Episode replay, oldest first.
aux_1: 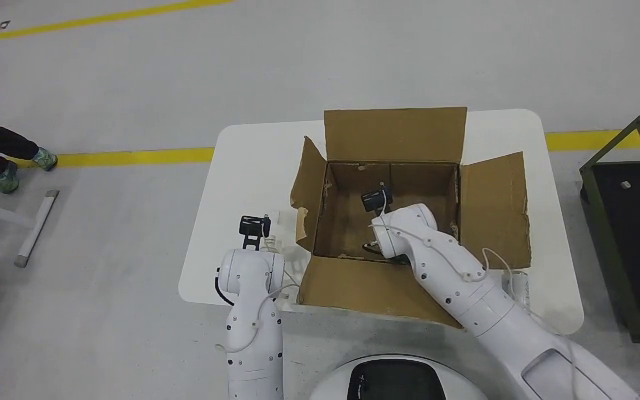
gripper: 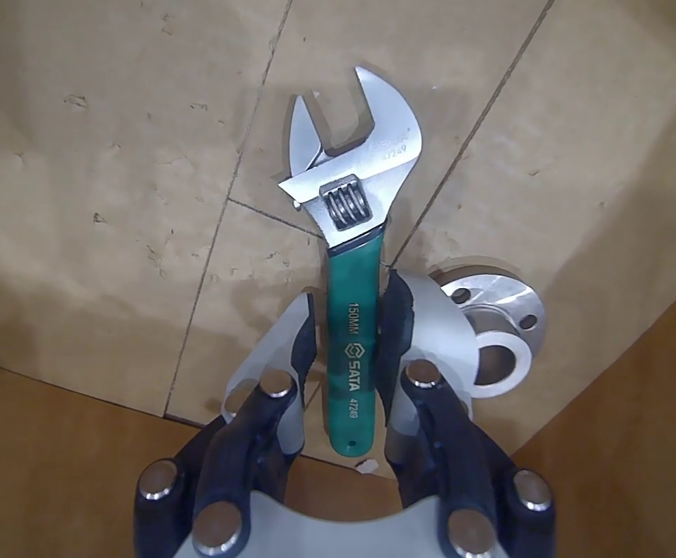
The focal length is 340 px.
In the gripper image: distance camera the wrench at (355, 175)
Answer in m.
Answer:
Approximately 0.100 m.
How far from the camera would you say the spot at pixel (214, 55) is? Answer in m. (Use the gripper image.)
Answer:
Approximately 0.094 m.
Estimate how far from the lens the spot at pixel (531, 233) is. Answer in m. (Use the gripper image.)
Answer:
Approximately 0.114 m.
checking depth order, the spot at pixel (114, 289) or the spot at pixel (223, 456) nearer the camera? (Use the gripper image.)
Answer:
The spot at pixel (223, 456).
